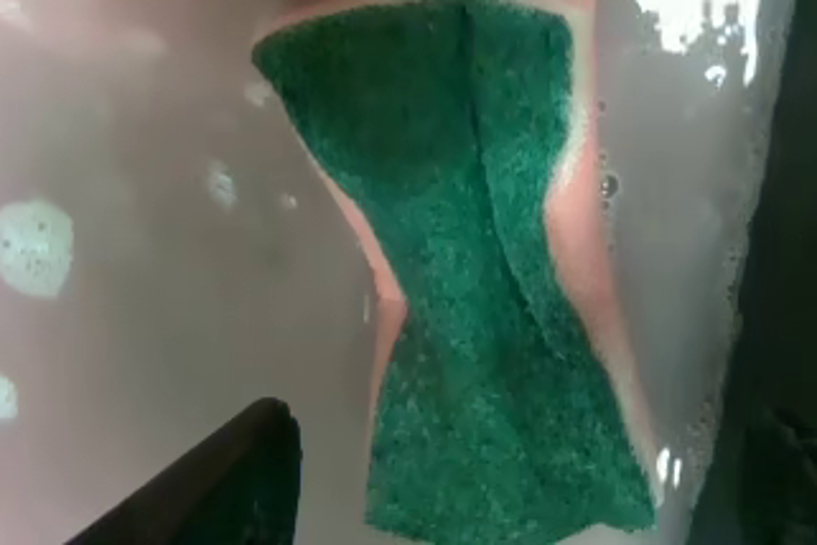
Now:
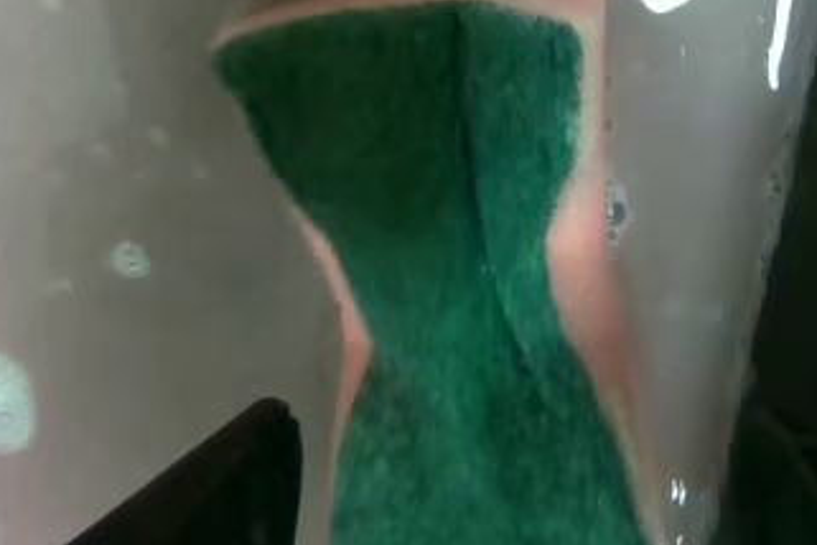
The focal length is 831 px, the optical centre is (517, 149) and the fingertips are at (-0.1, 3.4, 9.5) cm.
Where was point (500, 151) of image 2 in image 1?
[503, 127]
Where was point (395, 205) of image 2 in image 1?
[415, 174]
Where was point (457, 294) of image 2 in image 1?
[470, 251]
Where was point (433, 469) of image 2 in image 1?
[455, 405]
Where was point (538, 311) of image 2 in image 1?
[539, 267]
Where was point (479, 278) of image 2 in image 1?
[489, 238]
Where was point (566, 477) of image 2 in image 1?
[569, 411]
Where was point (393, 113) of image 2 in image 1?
[410, 95]
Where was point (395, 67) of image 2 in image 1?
[412, 54]
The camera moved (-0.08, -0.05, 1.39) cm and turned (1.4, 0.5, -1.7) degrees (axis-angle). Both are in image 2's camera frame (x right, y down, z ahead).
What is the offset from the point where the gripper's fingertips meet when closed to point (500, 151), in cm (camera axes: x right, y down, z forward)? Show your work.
Same point in image 1: (503, 127)
Lens distortion: small
Without the rotation = (503, 127) rotated by (-1.4, -0.5, 1.7) degrees = (496, 147)
Shift in x = 496 − 500 = -4 px, too small to triangulate
Depth by eye ≈ 9.7 cm
Right of the camera = (x − centre x) × depth / focal length = (500 − 517) × 9.7 / 831 = -0.2 cm
Down from the camera = (y − centre y) × depth / focal length = (151 − 149) × 9.7 / 831 = 0.0 cm
Offset = (right, down, depth) − fingertips = (-0.2, 0.0, 9.7) − (-0.1, 3.4, 9.5) = (-0.1, -3.4, 0.2) cm
Between the fingers? no
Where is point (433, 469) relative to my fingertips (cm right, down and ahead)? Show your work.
Same point in image 1: (455, 405)
Lens distortion: small
Without the rotation = (455, 405) rotated by (-1.4, -0.5, 1.7) degrees = (439, 426)
Shift in y = 426 − 469 = -43 px
Pixels from centre = 426 − 149 = 277 px
Depth = (focal length × move down − pixels from centre × move ahead) / shift = (831 × (-0.05) − 277 × 1.39) / (-43) = (-41.55 − 385.03) / (-43) = -426.58 / (-43) = 9.9 cm
Right of the camera = (x − centre x) × depth / focal length = (433 − 517) × 9.9 / 831 = -1.0 cm
Down from the camera = (y − centre y) × depth / focal length = (469 − 149) × 9.9 / 831 = 3.8 cm
Offset = (right, down, depth) − fingertips = (-1.0, 3.8, 9.9) − (-0.1, 3.4, 9.5) = (-0.9, 0.4, 0.4) cm
Between the fingers? yes
